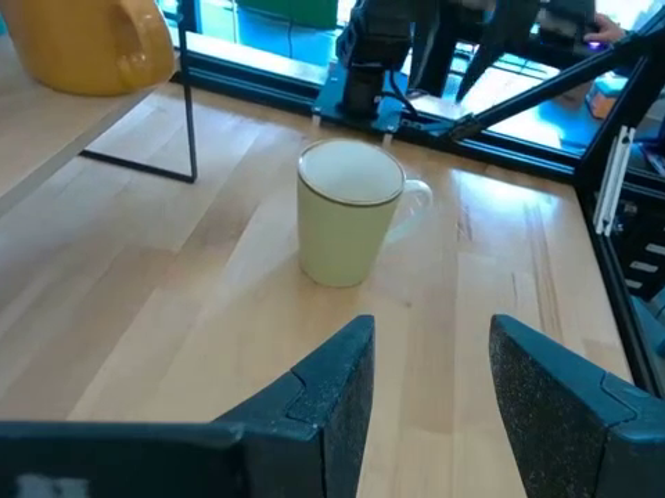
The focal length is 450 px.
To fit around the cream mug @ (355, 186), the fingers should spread 12.5 cm.
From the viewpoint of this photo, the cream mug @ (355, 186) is 37.3 cm away.
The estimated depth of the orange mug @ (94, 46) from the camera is 31.7 cm.
